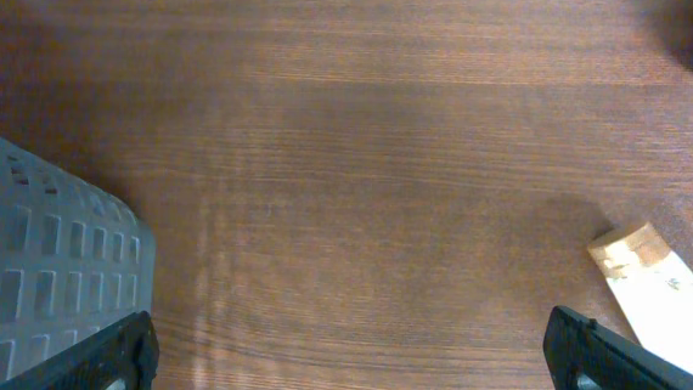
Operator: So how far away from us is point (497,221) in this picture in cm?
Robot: 35.1
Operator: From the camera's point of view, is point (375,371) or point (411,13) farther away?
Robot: point (411,13)
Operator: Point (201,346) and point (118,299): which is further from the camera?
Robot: point (201,346)
